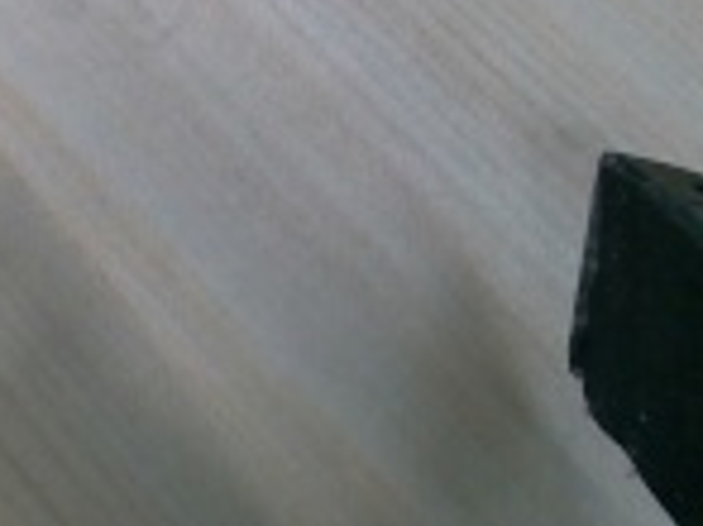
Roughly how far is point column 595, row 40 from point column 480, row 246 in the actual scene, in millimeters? 31 mm.
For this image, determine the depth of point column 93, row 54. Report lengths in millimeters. 123 mm.
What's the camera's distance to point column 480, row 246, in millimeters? 128 mm.
